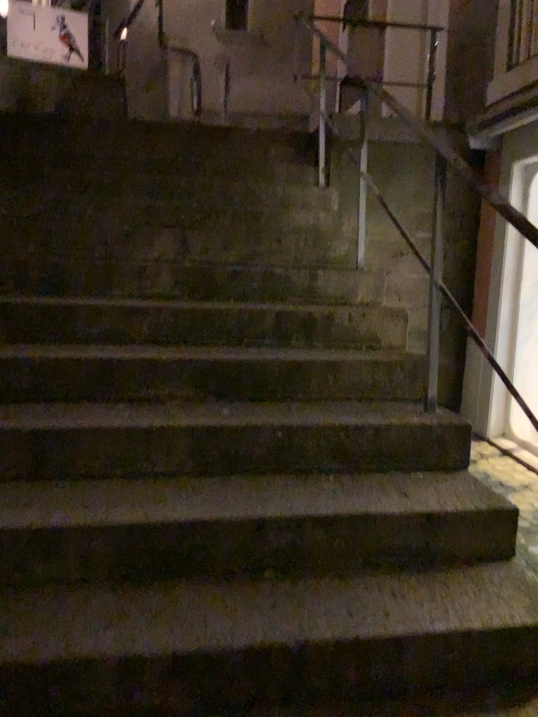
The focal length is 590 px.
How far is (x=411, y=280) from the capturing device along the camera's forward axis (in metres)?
4.16

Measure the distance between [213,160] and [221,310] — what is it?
6.53 ft

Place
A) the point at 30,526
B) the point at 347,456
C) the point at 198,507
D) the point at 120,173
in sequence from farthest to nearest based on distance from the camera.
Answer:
the point at 120,173 → the point at 347,456 → the point at 198,507 → the point at 30,526

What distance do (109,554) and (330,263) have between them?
1.99 metres

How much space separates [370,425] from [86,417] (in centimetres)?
95

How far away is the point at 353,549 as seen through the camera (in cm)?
167

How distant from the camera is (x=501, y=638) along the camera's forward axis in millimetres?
1435

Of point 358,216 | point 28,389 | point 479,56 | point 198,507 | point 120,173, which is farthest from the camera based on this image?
point 479,56

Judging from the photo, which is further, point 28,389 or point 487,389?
point 487,389

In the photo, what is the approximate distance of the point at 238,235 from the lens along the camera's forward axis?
10.8 ft

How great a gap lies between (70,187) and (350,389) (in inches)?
89.2

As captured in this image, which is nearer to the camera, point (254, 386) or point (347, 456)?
point (347, 456)

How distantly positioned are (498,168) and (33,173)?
294 cm

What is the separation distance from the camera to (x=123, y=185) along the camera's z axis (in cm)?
371

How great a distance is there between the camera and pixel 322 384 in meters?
2.33

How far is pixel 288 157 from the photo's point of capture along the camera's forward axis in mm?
4414

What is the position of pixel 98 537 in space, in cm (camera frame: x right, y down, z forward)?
(-45, 50, 157)

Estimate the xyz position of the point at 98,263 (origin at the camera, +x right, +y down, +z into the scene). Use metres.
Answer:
(-0.82, -0.42, 2.86)

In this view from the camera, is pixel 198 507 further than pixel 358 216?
No

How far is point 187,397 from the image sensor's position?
2.16 metres

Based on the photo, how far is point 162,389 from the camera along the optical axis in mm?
2186

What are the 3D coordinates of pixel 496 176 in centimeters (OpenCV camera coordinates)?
(148, -113, 386)

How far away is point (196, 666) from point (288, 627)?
0.80 feet
